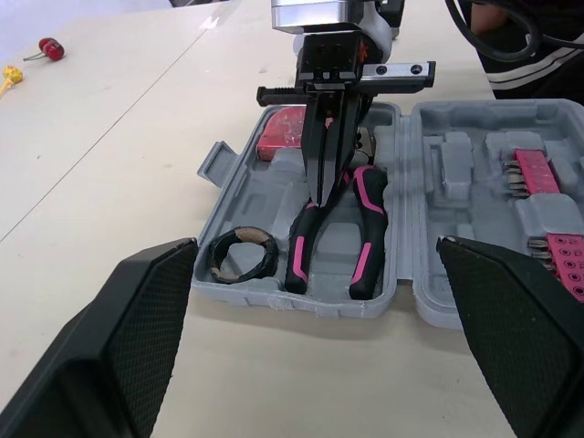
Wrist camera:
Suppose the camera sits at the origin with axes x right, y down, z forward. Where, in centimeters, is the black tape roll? -2.9, 1.0, 22.4
